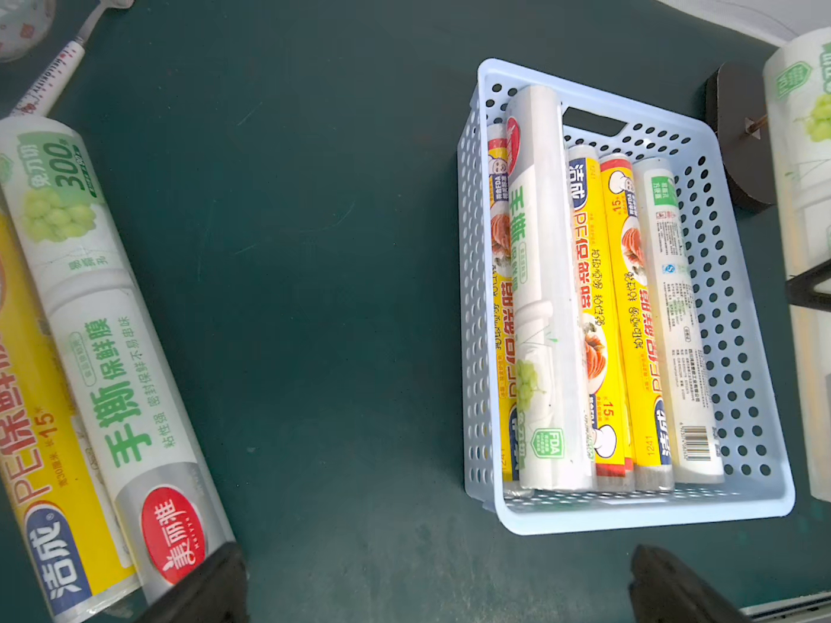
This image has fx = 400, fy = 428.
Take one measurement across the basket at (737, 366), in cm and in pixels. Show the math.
Actual size ≈ 33.7 cm
Edge pixels: (603, 92), (632, 527)
Size in the image = √((632 - 603)² + (527 - 92)²) = 436 px
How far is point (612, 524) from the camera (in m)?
0.254
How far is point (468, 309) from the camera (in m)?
0.326
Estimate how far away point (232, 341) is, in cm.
29.1
